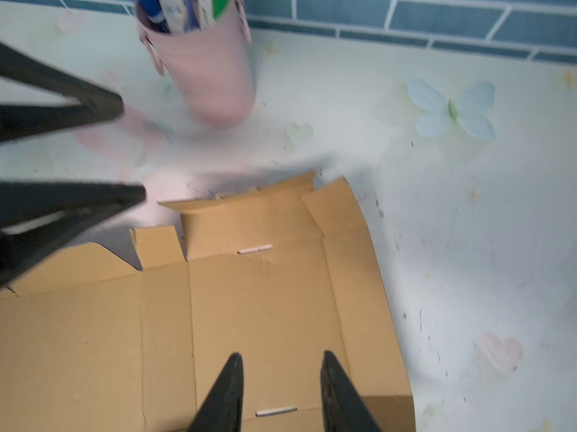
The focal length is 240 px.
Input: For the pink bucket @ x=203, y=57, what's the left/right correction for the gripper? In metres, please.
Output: left 0.067 m
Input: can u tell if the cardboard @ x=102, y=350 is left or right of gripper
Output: left
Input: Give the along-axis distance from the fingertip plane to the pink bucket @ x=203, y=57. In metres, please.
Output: 0.213 m
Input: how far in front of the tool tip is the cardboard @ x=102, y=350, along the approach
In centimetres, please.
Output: 11.6 cm
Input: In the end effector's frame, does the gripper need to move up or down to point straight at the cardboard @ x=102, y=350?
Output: down
